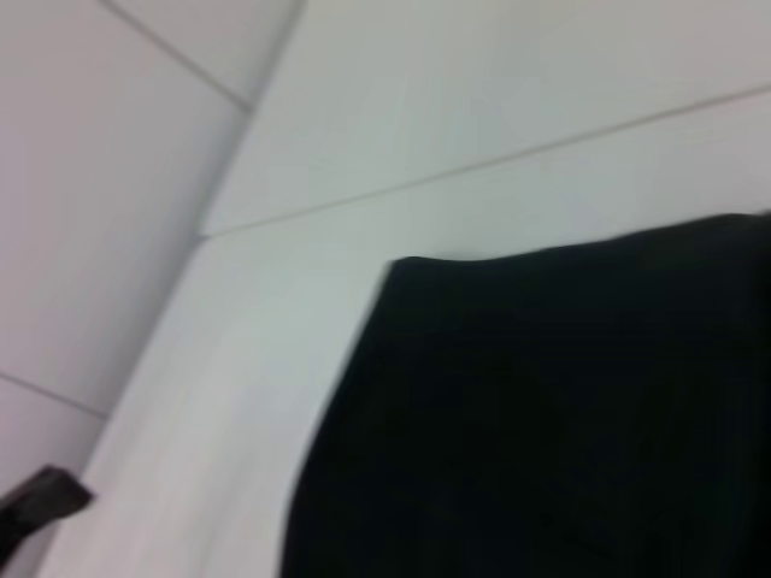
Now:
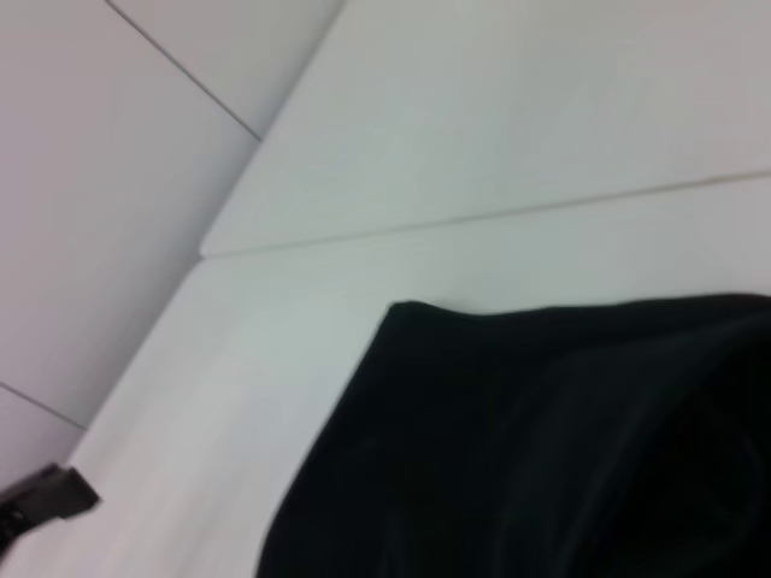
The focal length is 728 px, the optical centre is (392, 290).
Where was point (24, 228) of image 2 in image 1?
[25, 224]
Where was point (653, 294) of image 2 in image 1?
[651, 224]
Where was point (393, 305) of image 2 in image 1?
[390, 263]
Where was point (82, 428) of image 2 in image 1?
[105, 418]
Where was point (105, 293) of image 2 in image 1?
[113, 282]
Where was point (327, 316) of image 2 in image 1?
[329, 282]
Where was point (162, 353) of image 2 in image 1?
[173, 336]
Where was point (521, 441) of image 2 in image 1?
[528, 386]
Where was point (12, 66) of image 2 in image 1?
out of view
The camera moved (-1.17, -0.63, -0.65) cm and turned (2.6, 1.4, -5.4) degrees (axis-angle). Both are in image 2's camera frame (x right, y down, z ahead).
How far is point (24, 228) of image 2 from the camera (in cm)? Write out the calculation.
Same point in image 1: (25, 224)
Lens distortion: small
With the camera's turn undone = (25, 224) rotated by (-2.6, -1.4, 5.4) degrees = (10, 221)
Disparity in x = 10 − 24 = -14 px
Pixels from centre = 10 − 392 = -382 px
Depth = (focal length × move right − pixels from centre × move ahead) ÷ disparity = (728 × (-1.17) − (-382) × (-0.65)) ÷ (-14) = (-851.76 − 248.3) ÷ (-14) = -1100.06 ÷ (-14) = 78.6 cm
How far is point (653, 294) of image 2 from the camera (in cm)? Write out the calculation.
Same point in image 1: (651, 224)
Lens distortion: small
With the camera's turn undone = (651, 224) rotated by (-2.6, -1.4, 5.4) degrees = (634, 281)
Disparity in x = 634 − 653 = -19 px
Pixels from centre = 634 − 392 = 242 px
Depth = (focal length × move right − pixels from centre × move ahead) ÷ disparity = (728 × (-1.17) − 242 × (-0.65)) ÷ (-19) = (-851.76 − (-157.3)) ÷ (-19) = -694.46 ÷ (-19) = 36.6 cm
